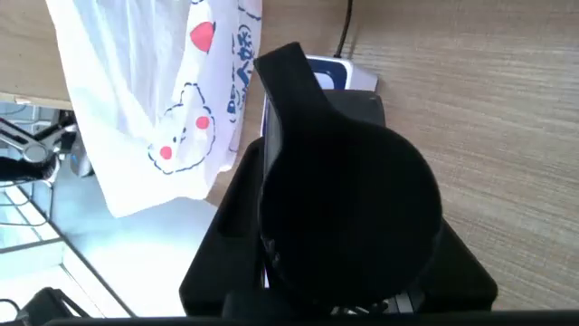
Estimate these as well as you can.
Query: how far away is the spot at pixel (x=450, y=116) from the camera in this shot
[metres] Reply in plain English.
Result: The depth of the spot at pixel (x=450, y=116) is 0.247 m.
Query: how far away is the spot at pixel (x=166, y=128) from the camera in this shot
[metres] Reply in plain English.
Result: The depth of the spot at pixel (x=166, y=128) is 0.294 m.
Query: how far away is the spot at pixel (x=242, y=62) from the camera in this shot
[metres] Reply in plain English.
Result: The depth of the spot at pixel (x=242, y=62) is 0.349 m.
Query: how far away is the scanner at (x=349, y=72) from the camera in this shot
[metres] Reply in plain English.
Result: The depth of the scanner at (x=349, y=72) is 0.268 m.
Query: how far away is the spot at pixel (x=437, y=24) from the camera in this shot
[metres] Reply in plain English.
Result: The depth of the spot at pixel (x=437, y=24) is 0.255 m.
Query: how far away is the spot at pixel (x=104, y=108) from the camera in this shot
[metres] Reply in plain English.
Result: The depth of the spot at pixel (x=104, y=108) is 0.359 m.
